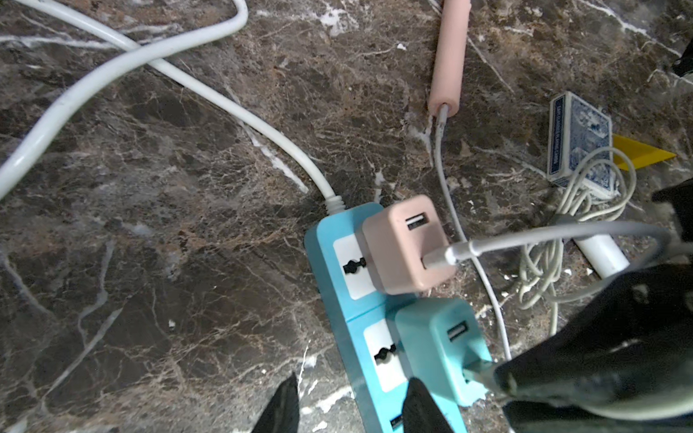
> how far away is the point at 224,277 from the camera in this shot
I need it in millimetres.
179 mm
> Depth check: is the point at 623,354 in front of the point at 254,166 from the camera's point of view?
yes
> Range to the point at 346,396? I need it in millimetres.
187 mm
